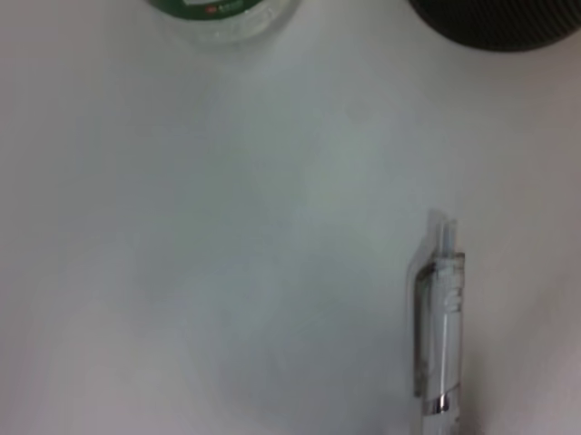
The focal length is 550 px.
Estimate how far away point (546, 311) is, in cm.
18.6
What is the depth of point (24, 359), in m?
0.202
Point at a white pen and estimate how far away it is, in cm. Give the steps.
Pixel: (438, 289)
Edge pixels: (414, 327), (461, 328)
Apparent size = √((461 − 414)² + (328 − 327)²) = 47 px
Real size ≈ 1.5 cm
Depth = focal length × real size ÷ apparent size = 550 × 1.5 ÷ 47 = 17.6 cm
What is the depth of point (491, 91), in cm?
19.2
